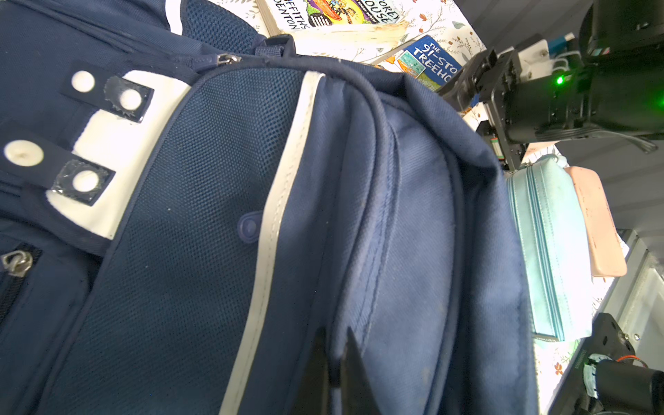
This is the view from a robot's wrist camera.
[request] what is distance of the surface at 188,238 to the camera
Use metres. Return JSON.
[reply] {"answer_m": 0.117}
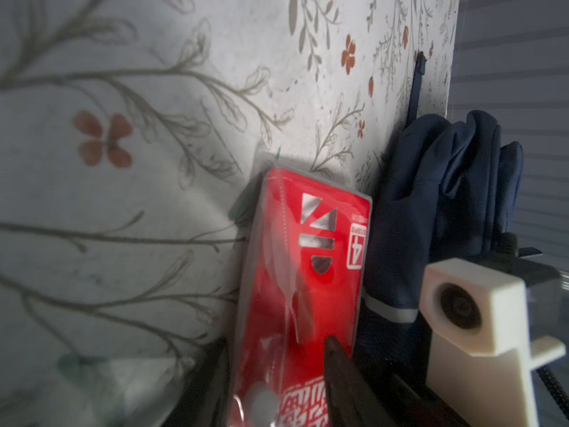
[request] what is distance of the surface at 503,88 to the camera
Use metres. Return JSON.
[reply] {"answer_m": 0.442}
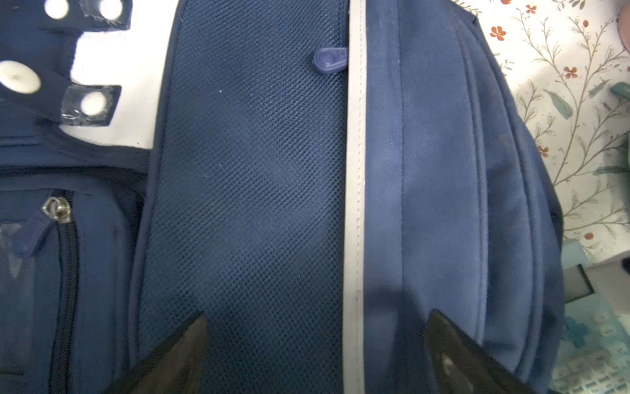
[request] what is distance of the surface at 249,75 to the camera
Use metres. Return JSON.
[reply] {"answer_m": 0.117}
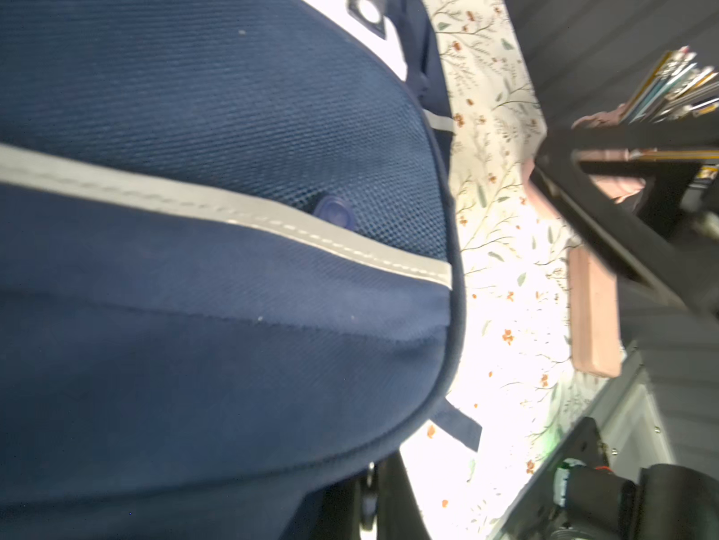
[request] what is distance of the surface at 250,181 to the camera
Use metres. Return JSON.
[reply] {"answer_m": 0.082}
